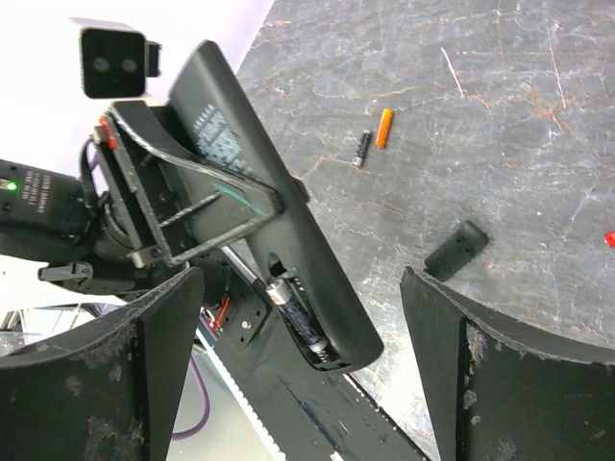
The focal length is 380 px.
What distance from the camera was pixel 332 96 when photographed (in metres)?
0.477

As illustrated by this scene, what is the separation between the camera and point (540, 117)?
31.8 centimetres

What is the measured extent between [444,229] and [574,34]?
19.6 centimetres

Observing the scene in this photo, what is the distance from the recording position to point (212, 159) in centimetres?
20.4

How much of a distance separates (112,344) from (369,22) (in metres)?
0.497

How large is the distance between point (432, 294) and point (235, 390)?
0.404m

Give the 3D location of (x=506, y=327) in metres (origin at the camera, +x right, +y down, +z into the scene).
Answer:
(0.047, 0.023, 0.087)

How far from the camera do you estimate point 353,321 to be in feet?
0.590

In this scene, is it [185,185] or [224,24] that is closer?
[185,185]

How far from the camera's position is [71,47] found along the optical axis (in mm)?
218

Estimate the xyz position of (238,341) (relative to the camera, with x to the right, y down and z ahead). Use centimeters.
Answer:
(-8.3, 13.7, 46.6)

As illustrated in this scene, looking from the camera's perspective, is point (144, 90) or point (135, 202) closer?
point (135, 202)

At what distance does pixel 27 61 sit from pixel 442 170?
1.842 ft

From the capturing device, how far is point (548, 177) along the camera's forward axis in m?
0.304

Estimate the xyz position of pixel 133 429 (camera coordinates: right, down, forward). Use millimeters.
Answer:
(-41, 48, 89)

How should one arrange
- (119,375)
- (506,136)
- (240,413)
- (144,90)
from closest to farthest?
(119,375), (144,90), (506,136), (240,413)

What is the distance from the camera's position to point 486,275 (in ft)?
1.035

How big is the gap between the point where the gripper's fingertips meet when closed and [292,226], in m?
0.040

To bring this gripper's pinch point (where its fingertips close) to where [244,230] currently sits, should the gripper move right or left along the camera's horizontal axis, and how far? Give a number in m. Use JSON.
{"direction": "left", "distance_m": 0.029}

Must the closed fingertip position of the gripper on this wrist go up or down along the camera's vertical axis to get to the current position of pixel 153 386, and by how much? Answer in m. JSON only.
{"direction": "down", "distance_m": 0.024}

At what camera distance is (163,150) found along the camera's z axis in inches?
8.07

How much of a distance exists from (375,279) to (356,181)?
11.4cm

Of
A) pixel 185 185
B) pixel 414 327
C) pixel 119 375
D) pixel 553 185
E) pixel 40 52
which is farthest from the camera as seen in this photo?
pixel 40 52

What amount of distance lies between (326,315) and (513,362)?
0.114 metres

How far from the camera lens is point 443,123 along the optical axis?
37.3 cm

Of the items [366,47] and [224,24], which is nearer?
[366,47]

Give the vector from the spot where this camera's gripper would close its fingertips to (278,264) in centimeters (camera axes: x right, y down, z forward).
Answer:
(-1.2, -0.1, 4.2)
